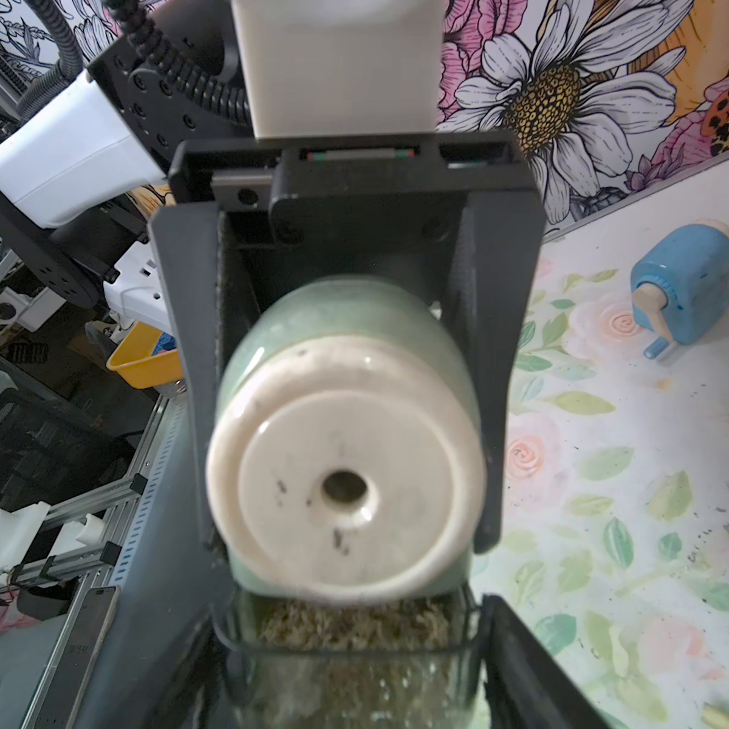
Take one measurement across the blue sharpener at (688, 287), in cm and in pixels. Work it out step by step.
True size ≈ 9.2 cm
Endpoints: (671, 232), (703, 335)
Size in the image = √((703 - 671)² + (335 - 232)²) = 108 px
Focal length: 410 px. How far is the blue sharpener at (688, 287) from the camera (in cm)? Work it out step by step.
Depth = focal length × true size / size in the image = 410 × 9.2 / 108 = 34.9 cm
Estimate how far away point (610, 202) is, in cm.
57.6
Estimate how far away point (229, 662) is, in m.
0.081
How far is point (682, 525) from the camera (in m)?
0.311
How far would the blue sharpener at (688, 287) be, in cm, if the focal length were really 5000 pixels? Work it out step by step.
Depth = focal length × true size / size in the image = 5000 × 9.2 / 108 = 425.9 cm
